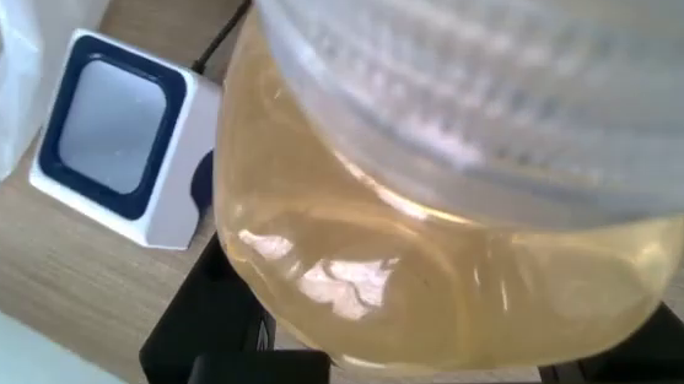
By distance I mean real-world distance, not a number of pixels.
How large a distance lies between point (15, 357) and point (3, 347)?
0.013m

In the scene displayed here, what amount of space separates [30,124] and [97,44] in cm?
6.6

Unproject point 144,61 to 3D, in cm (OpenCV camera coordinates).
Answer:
(-11.2, -7.4, 22.8)

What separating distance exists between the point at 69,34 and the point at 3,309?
0.695ft

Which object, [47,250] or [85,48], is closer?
[85,48]

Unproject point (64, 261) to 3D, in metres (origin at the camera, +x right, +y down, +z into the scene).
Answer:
(-0.206, 0.052, 0.303)

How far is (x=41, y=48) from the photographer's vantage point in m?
0.242

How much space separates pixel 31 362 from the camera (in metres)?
0.294

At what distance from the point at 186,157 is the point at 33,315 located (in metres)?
0.191

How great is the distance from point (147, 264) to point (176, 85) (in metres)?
0.137

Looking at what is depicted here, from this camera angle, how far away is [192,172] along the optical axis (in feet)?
0.784

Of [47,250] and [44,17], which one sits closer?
[44,17]

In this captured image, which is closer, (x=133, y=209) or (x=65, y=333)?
(x=133, y=209)

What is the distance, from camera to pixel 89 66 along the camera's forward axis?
9.39 inches

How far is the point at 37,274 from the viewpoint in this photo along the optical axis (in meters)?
0.307

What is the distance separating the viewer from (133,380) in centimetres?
27.8

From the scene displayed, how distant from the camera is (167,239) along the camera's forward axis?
0.808 ft

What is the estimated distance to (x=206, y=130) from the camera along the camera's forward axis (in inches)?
9.21

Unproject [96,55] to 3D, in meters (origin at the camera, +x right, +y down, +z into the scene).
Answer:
(-0.144, -0.080, 0.235)

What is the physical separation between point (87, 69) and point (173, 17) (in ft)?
0.335

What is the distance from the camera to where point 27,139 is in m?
0.248
